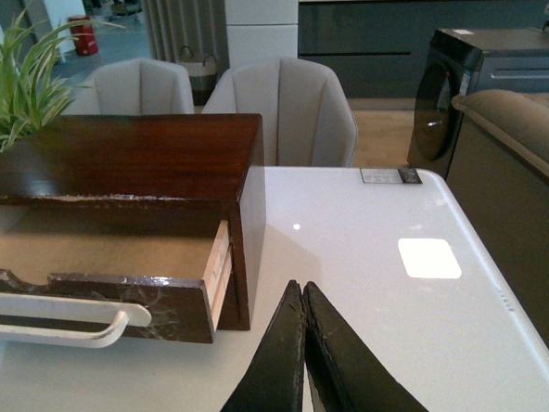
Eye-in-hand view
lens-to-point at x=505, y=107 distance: 143.8 cm
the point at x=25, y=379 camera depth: 45.2 cm
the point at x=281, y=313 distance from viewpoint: 8.3 cm
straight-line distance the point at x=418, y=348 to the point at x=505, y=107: 131.3 cm
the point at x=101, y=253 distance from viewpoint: 43.9 cm
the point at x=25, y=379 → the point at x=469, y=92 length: 192.3 cm
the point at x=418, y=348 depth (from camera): 49.2 cm
